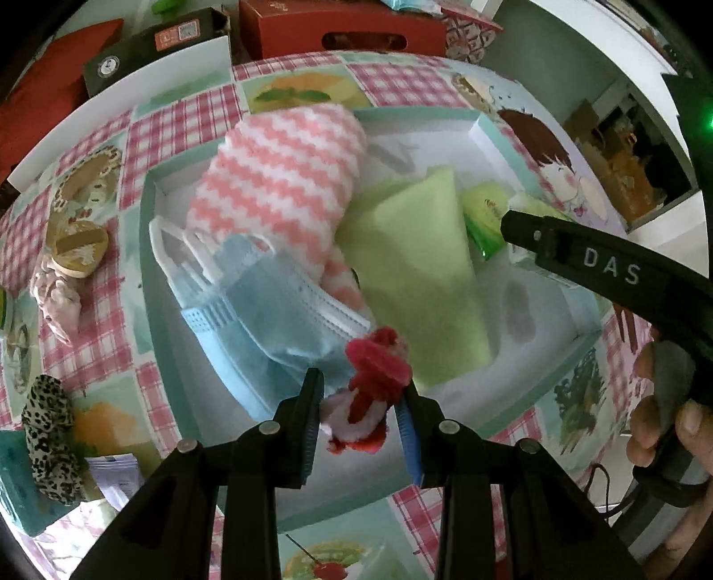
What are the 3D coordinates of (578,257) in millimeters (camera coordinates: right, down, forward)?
(76, -17, 69)

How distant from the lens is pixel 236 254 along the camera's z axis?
103 millimetres

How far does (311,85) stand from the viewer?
0.20 metres

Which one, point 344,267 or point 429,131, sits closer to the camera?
point 344,267

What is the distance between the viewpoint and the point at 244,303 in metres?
0.10

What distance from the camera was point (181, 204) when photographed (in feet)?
0.50

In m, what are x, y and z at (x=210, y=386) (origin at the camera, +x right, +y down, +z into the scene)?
(-0.081, 0.045, 0.134)

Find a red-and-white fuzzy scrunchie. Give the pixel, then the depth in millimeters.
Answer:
(372, 388), 101 millimeters

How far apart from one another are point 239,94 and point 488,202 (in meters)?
0.24

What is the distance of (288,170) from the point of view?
0.460 feet

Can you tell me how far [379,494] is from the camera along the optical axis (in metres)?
0.11

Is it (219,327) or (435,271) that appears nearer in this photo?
(219,327)

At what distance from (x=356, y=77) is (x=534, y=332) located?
297 mm

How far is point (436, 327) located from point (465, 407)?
0.06 meters

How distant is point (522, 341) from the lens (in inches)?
6.76

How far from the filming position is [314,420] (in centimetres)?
9.2

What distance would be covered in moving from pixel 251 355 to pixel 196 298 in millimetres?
32

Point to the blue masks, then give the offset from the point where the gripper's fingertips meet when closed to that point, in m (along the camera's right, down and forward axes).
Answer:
[272,312], offset (-0.033, -0.032, -0.025)

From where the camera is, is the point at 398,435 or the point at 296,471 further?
the point at 398,435
